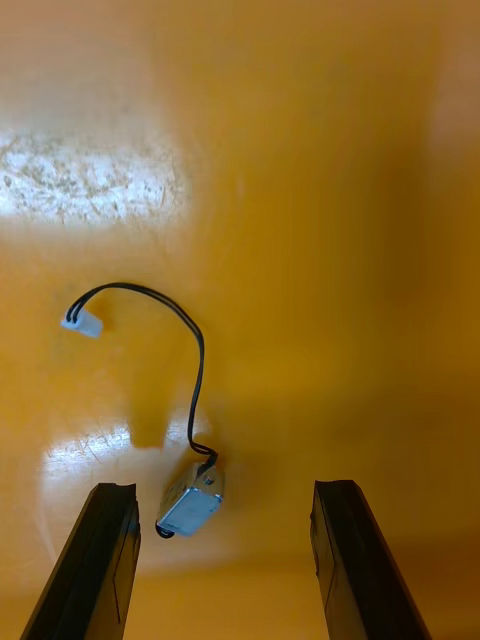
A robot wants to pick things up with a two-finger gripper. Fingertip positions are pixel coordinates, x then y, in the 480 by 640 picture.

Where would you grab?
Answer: [[137, 472], [234, 519]]

